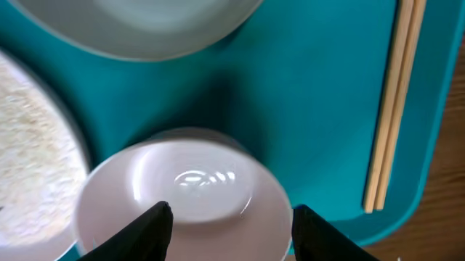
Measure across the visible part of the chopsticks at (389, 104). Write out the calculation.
Actual size ~ 1.5 cm
Edges: (381, 103), (403, 107)
Size in pixels = sqrt((403 - 381)**2 + (107 - 103)**2) = 22 px
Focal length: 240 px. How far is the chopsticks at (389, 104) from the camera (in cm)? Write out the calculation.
Depth = focal length * actual size / size in pixels = 240 * 1.5 / 22 = 16.4 cm
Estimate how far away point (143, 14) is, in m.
0.133
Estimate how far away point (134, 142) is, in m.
0.161
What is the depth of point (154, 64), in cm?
14.4
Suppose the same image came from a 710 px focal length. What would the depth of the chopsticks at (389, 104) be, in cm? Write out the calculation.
Depth = focal length * actual size / size in pixels = 710 * 1.5 / 22 = 48.4 cm
